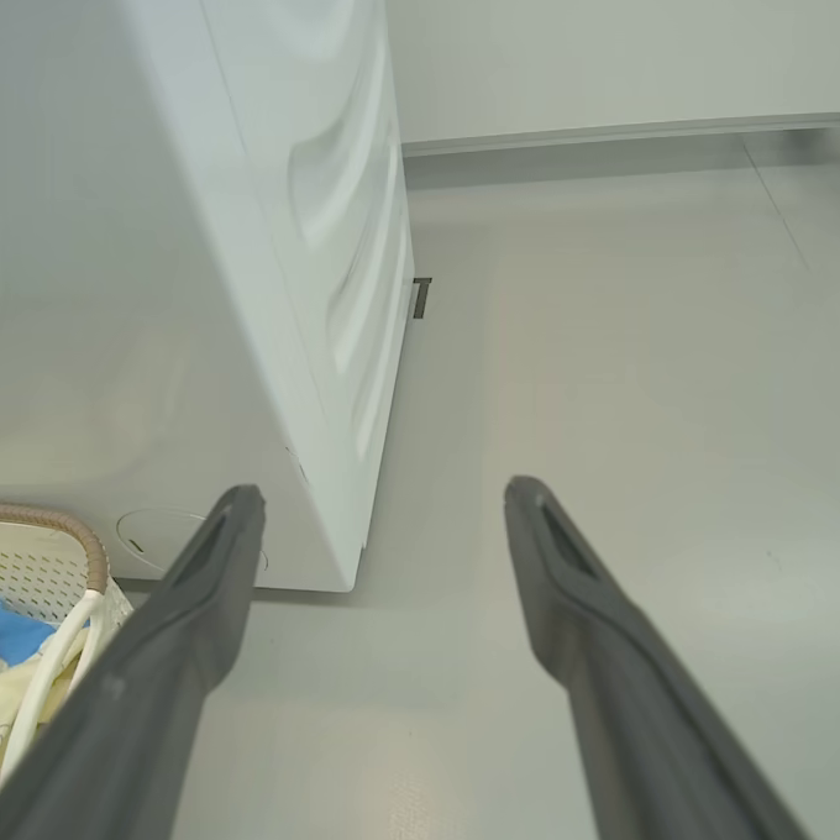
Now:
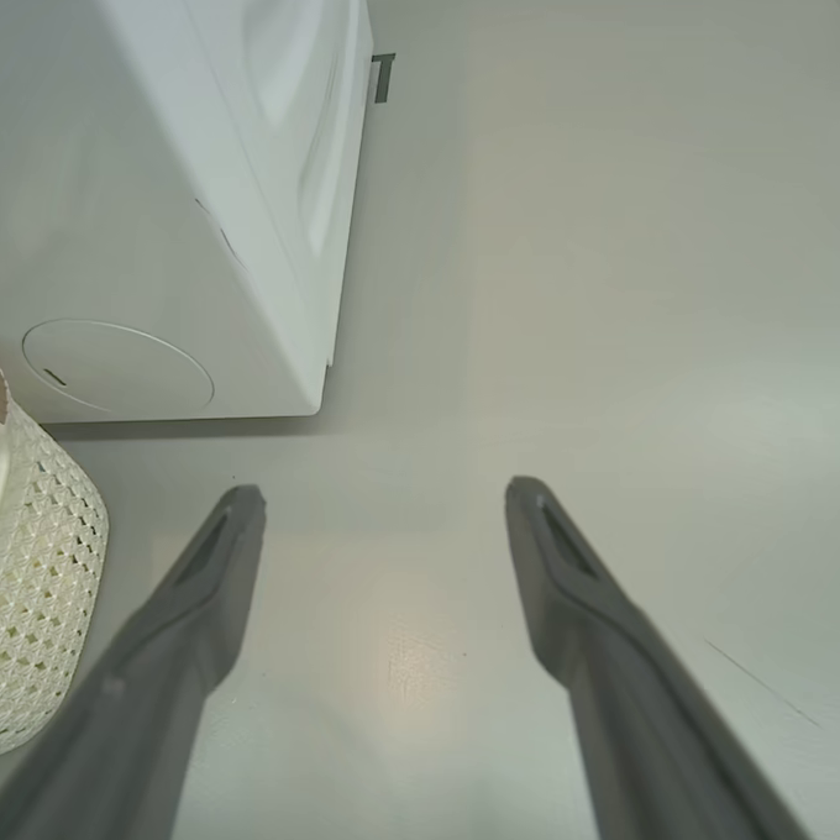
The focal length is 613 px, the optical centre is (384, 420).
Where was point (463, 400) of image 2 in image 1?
[476, 589]
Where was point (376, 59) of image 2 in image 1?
[415, 282]
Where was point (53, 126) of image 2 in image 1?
[197, 396]
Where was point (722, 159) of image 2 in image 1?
[703, 390]
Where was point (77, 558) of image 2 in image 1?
hidden
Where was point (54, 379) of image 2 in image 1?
[134, 547]
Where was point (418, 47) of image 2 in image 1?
[451, 272]
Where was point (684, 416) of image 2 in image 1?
[668, 620]
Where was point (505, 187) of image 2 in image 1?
[519, 399]
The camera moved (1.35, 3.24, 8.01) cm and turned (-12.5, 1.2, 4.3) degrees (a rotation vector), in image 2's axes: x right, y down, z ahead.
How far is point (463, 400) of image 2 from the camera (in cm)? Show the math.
In image 1: (476, 589)
Lens distortion: small
With the camera's turn undone = (476, 589) rotated by (12.5, -1.2, -4.3) degrees = (467, 444)
Disparity in y = 444 - 400 = 44 px
Pixels from centre = 444 - 420 = 24 px
Depth = (focal length · move down - pixels from centre · move ahead) / disparity = (613 · 3.24 - 24 · 8.01) / 44 = (1986.12 - 192.24) / 44 = 1793.88 / 44 = 40.8 cm
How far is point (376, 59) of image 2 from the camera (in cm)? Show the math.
In image 1: (415, 282)
Lens distortion: small
With the camera's turn undone = (415, 282) rotated by (12.5, -1.2, -4.3) degrees = (387, 130)
Disparity in y = 130 - 59 = 71 px
Pixels from centre = 130 - 420 = -290 px
Depth = (focal length · move down - pixels from centre · move ahead) / disparity = (613 · 3.24 - (-290) · 8.01) / 71 = (1986.12 - (-2322.9)) / 71 = 4309.02 / 71 = 60.7 cm
